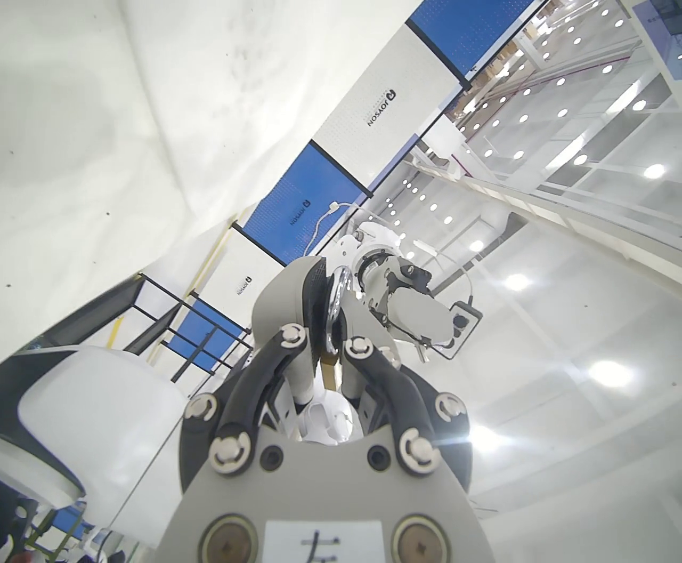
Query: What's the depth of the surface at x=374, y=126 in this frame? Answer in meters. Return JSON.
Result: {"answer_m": 2.80}
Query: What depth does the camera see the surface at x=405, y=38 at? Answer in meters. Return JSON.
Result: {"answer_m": 2.38}
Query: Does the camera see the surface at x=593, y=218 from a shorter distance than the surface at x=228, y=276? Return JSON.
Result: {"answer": false}
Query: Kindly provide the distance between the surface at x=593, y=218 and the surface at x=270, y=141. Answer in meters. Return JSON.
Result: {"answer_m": 9.76}
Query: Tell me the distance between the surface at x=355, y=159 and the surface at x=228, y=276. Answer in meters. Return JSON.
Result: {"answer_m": 2.77}
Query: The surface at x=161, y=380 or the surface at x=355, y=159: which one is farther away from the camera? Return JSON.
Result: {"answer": "surface at x=355, y=159"}
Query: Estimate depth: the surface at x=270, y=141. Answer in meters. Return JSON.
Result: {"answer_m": 0.36}
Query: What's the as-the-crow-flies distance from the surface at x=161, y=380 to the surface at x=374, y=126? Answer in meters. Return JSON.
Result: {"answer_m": 3.13}
